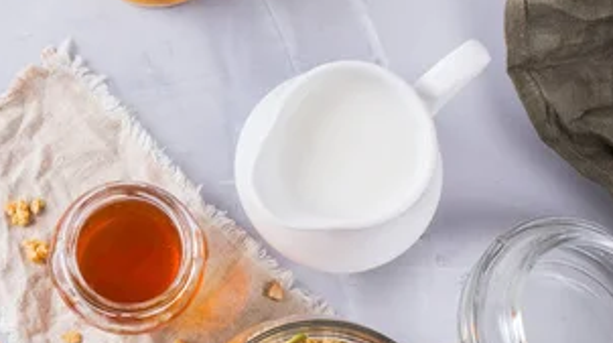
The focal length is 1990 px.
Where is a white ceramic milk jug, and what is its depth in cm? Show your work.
Position in the image: (348, 161)
Endpoints: (262, 236), (480, 43)
Size in the image = √((480 - 262)² + (236 - 43)²) = 291 px
Physical size ≈ 11.0 cm
Depth = focal length · physical size / size in the image = 1990 · 11.0 / 291 = 75.2 cm
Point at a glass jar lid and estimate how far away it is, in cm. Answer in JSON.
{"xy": [575, 341], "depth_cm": 78.6}
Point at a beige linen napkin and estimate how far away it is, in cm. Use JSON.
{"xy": [23, 303], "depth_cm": 79.1}
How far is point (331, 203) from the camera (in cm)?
75.6
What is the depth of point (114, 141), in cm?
80.3
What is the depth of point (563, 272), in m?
0.789
